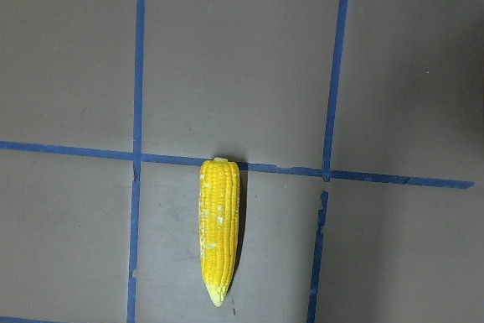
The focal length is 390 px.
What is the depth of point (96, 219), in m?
0.502
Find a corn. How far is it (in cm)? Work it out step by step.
Location: (220, 176)
Edges: (215, 304), (220, 158)
Apparent size = sqrt((220 - 215)**2 + (304 - 158)**2) = 146 px
Real size ~ 18.9 cm
Depth = focal length * real size / apparent size = 390 * 18.9 / 146 = 50.5 cm
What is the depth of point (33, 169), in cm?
49.3
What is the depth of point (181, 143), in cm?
48.3
